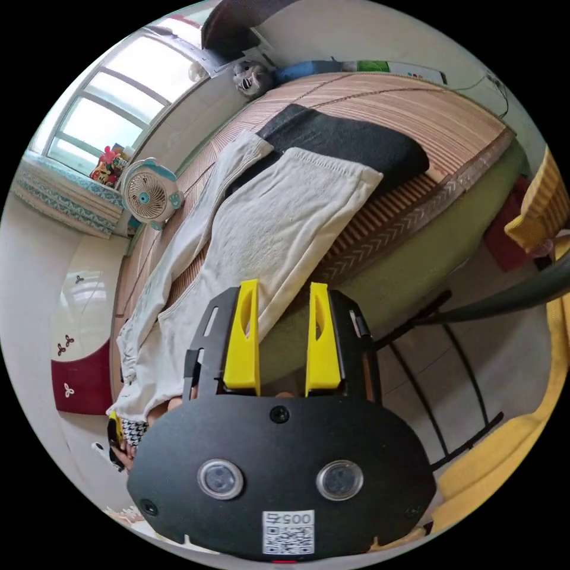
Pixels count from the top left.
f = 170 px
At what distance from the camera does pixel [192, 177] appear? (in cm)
about 77.3 cm
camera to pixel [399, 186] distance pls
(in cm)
about 19.8 cm
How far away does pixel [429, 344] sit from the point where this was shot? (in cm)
about 52.7 cm
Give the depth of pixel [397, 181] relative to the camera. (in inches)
about 7.4 in
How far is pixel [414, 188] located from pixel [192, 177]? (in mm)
about 1085 mm
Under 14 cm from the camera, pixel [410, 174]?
no
